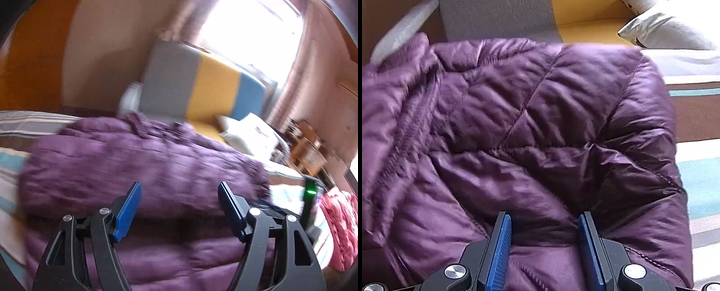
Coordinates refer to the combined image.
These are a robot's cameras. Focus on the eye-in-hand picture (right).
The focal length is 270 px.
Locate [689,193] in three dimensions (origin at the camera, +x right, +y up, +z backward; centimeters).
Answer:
(8.7, -2.8, -14.4)

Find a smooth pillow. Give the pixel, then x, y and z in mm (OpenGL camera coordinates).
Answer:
[713,11], at (373, 292, -464)

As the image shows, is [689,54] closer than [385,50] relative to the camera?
Yes

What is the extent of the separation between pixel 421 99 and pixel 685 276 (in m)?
0.186

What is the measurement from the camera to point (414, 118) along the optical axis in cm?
16.2

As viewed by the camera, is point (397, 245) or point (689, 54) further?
point (689, 54)

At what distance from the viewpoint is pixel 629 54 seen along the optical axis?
6.63 inches

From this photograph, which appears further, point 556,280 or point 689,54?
point 689,54

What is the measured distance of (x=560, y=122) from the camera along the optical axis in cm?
14.3

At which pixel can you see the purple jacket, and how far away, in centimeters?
[464, 141], 15.0 centimeters

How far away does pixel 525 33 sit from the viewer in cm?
82.7

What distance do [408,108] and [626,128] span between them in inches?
5.45

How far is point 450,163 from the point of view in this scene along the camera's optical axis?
144 mm

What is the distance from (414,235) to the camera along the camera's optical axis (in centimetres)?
11.3

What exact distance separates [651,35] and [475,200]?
0.515 metres

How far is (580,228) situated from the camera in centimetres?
11.2

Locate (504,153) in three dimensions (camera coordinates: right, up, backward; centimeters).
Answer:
(-1.9, -0.4, -14.1)

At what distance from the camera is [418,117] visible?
16.2 centimetres

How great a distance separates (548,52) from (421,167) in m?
0.110
